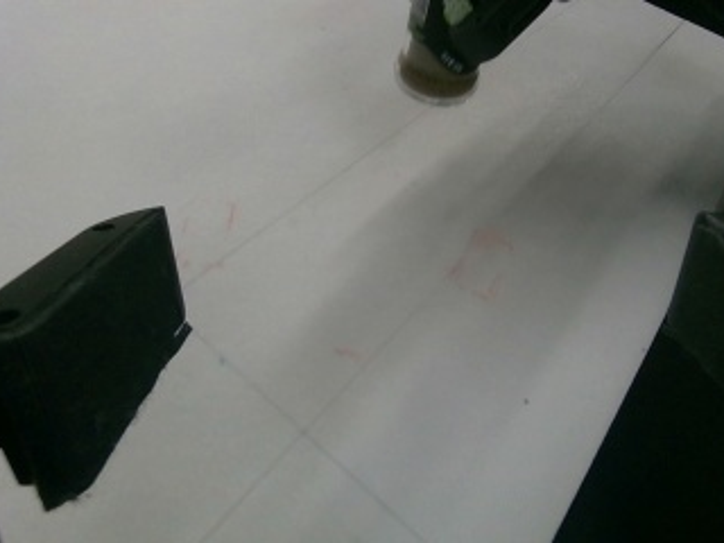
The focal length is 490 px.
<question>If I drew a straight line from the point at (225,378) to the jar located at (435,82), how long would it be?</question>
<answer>6.4 inches or so.</answer>
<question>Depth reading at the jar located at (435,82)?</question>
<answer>Its depth is about 8.7 inches.</answer>
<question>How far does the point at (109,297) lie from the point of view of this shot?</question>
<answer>Close to 2.8 inches.</answer>
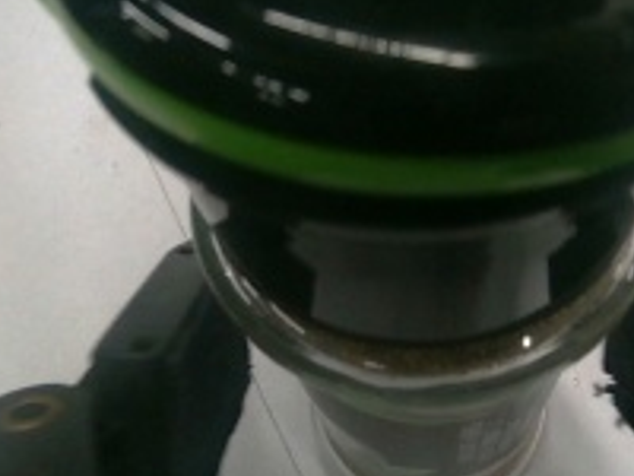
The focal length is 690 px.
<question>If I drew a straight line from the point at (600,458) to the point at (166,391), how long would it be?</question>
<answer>3.4 inches or so.</answer>
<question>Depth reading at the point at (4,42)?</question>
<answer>Its depth is about 7.6 inches.</answer>
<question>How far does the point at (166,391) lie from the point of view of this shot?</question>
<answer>Close to 2.7 inches.</answer>
